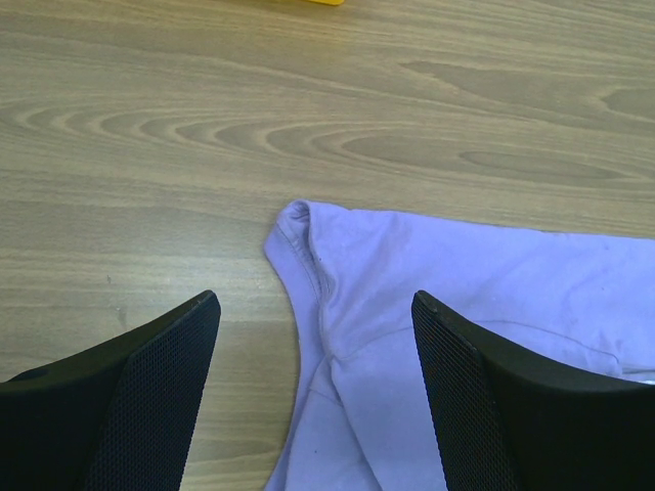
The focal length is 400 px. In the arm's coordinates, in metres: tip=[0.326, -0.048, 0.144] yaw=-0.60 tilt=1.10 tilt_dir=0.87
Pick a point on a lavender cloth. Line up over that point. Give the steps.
Lavender cloth: pixel (569, 296)
Going straight down, the gripper lands at: (286, 317)
Offset right in the image: about 0.213 m
Offset up in the image: about 0.016 m
Image right, in the arm's axes = (cos(yaw), sin(yaw)) = (cos(-0.60), sin(-0.60)) = (0.825, -0.565)
Image up, in the arm's axes = (-sin(yaw), cos(yaw)) = (0.565, 0.825)
Move = offset right * image right + offset up * image up = 0.213 * (0.825, -0.565) + 0.016 * (0.565, 0.825) = (0.185, -0.107) m
Target = tip + move = (0.326, -0.048) + (0.185, -0.107) = (0.511, -0.155) m
Length of the move = sqrt(0.185^2 + (-0.107)^2) = 0.214 m
Lined up before moving (within 0.02 m)? 0.214 >= 0.02, so no
